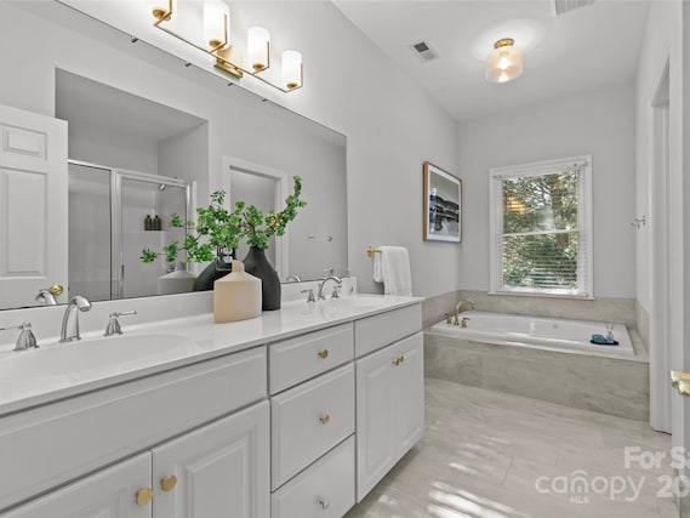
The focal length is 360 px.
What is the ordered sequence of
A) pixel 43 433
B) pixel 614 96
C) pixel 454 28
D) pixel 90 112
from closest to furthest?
1. pixel 43 433
2. pixel 90 112
3. pixel 454 28
4. pixel 614 96

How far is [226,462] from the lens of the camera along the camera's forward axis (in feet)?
3.14

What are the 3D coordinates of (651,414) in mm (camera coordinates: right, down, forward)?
(1924, 973, 2163)

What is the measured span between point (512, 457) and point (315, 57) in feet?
8.23

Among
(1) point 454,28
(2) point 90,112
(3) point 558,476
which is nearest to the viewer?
(2) point 90,112

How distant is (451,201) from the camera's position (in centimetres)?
370

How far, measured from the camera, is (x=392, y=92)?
285 centimetres

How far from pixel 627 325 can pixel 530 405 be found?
1.42 m

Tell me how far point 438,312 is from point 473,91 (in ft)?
6.94

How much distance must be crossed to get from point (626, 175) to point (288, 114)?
3.09m

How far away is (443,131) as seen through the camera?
3678 millimetres

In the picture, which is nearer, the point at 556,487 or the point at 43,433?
the point at 43,433

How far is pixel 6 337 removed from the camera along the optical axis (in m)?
1.02

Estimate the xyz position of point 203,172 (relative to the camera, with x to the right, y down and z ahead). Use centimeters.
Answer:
(-59, -36, 153)

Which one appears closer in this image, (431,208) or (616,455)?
(616,455)

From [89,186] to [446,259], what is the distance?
3.11 m

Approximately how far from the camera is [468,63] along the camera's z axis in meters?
2.84

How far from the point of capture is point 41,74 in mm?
1103

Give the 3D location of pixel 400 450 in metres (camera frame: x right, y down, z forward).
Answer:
(0.28, 0.94, 1.74)

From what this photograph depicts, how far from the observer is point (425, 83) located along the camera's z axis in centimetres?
320

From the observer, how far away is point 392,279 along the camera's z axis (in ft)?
8.11

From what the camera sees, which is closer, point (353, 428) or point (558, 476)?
point (353, 428)

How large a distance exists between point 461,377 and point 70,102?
2911 mm
